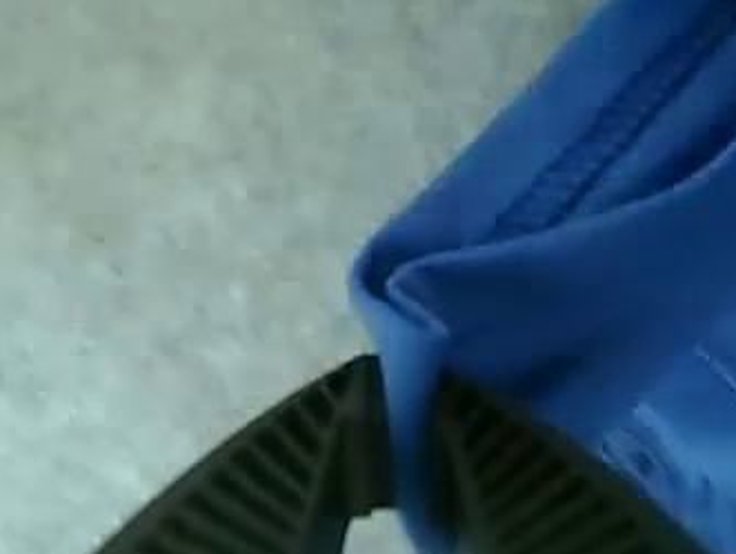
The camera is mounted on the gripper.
Comparing the point at (276, 332) and the point at (557, 552), the smaller distance from the camera belongs to the point at (557, 552).
